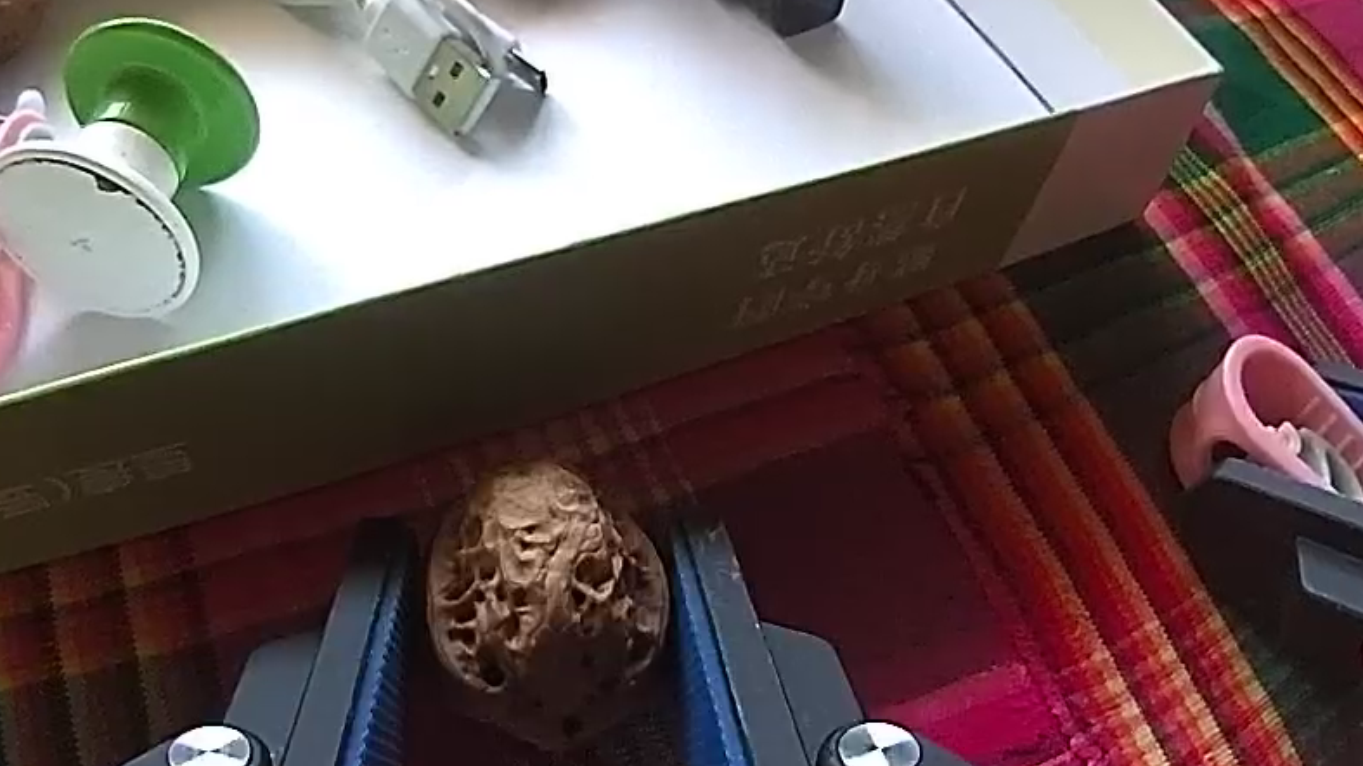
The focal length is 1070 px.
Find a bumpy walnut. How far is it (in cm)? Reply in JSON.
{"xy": [546, 602], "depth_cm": 9.8}
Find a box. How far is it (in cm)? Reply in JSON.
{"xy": [364, 382], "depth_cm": 12.0}
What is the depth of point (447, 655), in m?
0.102
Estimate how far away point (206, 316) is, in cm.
15.3
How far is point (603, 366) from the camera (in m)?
0.136
